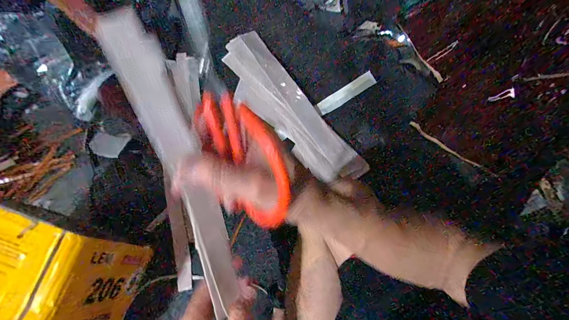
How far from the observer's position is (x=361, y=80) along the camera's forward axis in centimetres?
73.8

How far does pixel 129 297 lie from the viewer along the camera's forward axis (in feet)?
1.753

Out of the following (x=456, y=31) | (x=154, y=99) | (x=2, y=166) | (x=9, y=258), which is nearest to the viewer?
(x=154, y=99)

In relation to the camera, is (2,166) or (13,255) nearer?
(13,255)

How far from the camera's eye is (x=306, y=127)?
0.668 metres

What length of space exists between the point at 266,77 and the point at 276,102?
8.0cm

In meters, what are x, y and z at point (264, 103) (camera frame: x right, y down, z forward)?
(-0.051, -0.143, 0.695)

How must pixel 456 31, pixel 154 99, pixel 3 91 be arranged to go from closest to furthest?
1. pixel 154 99
2. pixel 456 31
3. pixel 3 91

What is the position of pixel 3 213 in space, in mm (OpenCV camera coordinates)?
(-354, 67, 347)

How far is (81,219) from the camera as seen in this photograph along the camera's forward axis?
642 millimetres

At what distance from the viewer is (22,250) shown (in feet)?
1.113

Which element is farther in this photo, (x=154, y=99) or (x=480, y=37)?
(x=480, y=37)

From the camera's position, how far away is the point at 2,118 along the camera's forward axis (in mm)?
672

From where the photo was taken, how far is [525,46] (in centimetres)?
34.0

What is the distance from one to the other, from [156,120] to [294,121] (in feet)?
1.584

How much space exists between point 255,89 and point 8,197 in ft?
1.953

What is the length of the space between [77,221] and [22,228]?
336 mm

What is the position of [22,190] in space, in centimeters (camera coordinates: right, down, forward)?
(-58.7, 6.7, 61.7)

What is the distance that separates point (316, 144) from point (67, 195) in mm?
597

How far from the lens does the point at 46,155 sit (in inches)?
26.41

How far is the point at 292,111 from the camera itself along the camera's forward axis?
68.3cm

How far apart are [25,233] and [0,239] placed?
0.031 m

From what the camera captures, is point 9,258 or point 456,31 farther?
point 456,31
